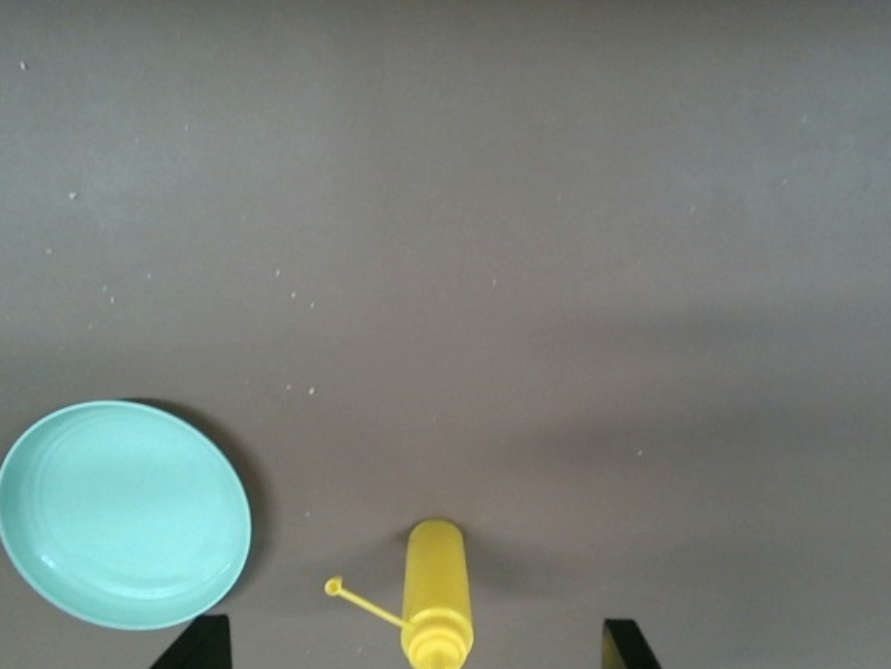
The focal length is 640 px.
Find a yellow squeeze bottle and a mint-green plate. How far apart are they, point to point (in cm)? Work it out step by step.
Yellow squeeze bottle: at (434, 625), depth ≈ 40.9 cm
Mint-green plate: at (121, 509), depth ≈ 52.7 cm
Offset across the image ≈ 27.0 cm
Depth offset = 52.7 − 40.9 = 11.8 cm
Total distance = √(offset across the image² + depth offset²) = √(27.0² + 11.8²) = 29.5 cm
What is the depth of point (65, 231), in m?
0.474
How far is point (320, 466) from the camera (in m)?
0.529
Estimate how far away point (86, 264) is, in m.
0.480
